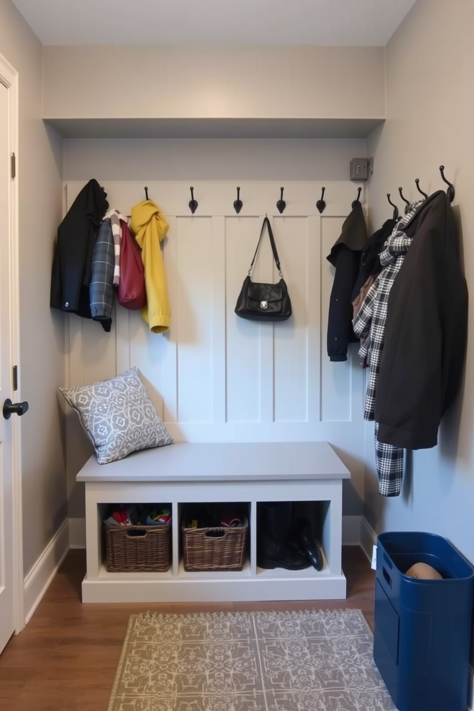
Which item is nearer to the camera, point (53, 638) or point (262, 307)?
point (53, 638)

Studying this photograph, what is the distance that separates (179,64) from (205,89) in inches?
6.6

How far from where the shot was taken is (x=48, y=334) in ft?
7.89

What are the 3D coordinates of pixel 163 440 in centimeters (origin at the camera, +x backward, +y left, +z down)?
(-257, 38, 44)

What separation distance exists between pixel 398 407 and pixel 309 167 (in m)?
1.56

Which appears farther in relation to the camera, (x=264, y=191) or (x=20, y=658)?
(x=264, y=191)

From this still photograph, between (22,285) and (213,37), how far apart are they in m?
1.41

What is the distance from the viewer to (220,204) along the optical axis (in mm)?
2629

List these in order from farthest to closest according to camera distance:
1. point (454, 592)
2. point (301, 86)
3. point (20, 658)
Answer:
point (301, 86) → point (20, 658) → point (454, 592)

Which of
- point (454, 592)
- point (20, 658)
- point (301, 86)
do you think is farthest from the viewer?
point (301, 86)

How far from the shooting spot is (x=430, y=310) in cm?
160

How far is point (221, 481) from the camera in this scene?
225 cm

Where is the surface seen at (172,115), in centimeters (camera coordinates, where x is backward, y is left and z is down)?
(-234, 30, -112)

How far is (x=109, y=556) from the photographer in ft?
7.52

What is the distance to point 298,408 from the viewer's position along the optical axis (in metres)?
2.71

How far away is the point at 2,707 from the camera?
1.64 metres

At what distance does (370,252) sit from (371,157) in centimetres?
66

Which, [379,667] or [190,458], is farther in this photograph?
[190,458]

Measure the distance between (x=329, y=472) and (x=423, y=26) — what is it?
6.09 feet

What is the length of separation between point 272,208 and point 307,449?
1.27 metres

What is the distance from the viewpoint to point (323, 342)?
2.69 meters

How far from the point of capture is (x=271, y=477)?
2227 mm

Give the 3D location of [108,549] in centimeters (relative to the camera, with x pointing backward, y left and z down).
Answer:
(-229, 59, 89)
